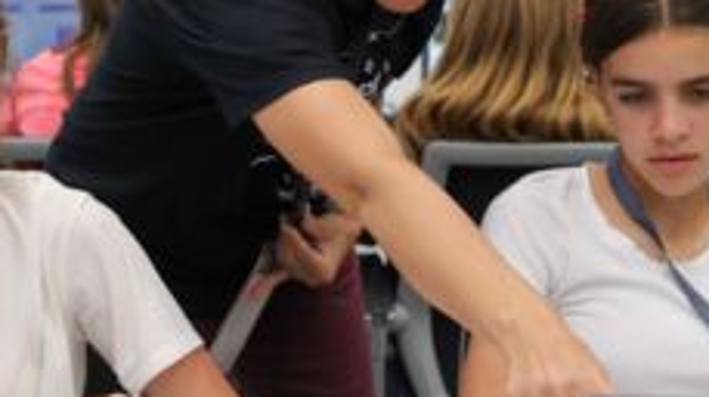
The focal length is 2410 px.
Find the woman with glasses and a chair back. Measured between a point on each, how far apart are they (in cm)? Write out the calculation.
Woman with glasses: at (301, 103), depth ≈ 241.7 cm
Chair back: at (475, 196), depth ≈ 328.9 cm
Gap across the image ≈ 21.9 cm
Depth gap = 328.9 − 241.7 = 87.2 cm
Distance = √(gap across the image² + depth gap²) = √(21.9² + 87.2²) = 89.9 cm
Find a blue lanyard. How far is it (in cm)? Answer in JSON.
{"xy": [701, 299], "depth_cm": 270.9}
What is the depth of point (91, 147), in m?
2.832
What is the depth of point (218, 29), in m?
2.517
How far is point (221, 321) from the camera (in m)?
2.985
